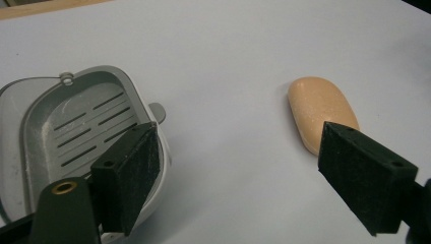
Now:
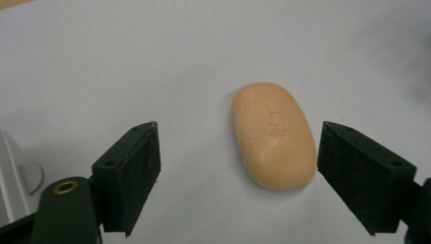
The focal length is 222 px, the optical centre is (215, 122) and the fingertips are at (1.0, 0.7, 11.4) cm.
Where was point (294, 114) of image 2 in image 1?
[341, 101]
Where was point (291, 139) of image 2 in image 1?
[341, 117]
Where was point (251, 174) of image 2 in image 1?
[308, 142]
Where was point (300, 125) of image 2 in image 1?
[347, 109]
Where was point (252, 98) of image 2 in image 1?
[307, 86]
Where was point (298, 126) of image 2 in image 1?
[345, 109]
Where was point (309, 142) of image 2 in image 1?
[355, 122]
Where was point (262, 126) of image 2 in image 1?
[318, 106]
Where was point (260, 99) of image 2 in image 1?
[314, 87]
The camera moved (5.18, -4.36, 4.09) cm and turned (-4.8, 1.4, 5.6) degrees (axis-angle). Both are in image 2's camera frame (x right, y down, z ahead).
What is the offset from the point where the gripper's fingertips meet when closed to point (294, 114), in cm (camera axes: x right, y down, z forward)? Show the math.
In image 1: (341, 101)
Lens distortion: small
Without the rotation = (341, 101) rotated by (4.8, -1.4, -5.6) degrees = (332, 70)
Parallax in y = 70 - 114 = -44 px
Pixels from centre = 70 - 122 = -52 px
Depth = (focal length × move down - pixels from centre × move ahead) / parallax = (222 × (-4.36) - (-52) × 4.09) / (-44) = (-967.92 - (-212.68)) / (-44) = -755.24 / (-44) = 17.2 cm
Right of the camera = (x - centre x) × depth / focal length = (294 - 215) × 17.2 / 222 = 6.1 cm
Down from the camera = (y - centre y) × depth / focal length = (114 - 122) × 17.2 / 222 = -0.6 cm
Offset = (right, down, depth) - fingertips = (6.1, -0.6, 17.2) - (1.0, 0.7, 11.4) = (5.1, -1.3, 5.8) cm
Is that point where the fingertips would close? no
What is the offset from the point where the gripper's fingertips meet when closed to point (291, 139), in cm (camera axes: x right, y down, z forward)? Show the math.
In image 1: (341, 117)
Lens distortion: small
Without the rotation = (341, 117) rotated by (4.8, -1.4, -5.6) degrees = (333, 87)
Parallax in y = 87 - 139 = -52 px
Pixels from centre = 87 - 122 = -35 px
Depth = (focal length × move down - pixels from centre × move ahead) / parallax = (222 × (-4.36) - (-35) × 4.09) / (-52) = (-967.92 - (-143.15)) / (-52) = -824.77 / (-52) = 15.9 cm
Right of the camera = (x - centre x) × depth / focal length = (291 - 215) × 15.9 / 222 = 5.4 cm
Down from the camera = (y - centre y) × depth / focal length = (139 - 122) × 15.9 / 222 = 1.2 cm
Offset = (right, down, depth) - fingertips = (5.4, 1.2, 15.9) - (1.0, 0.7, 11.4) = (4.4, 0.5, 4.5) cm
Is that point where the fingertips would close? no
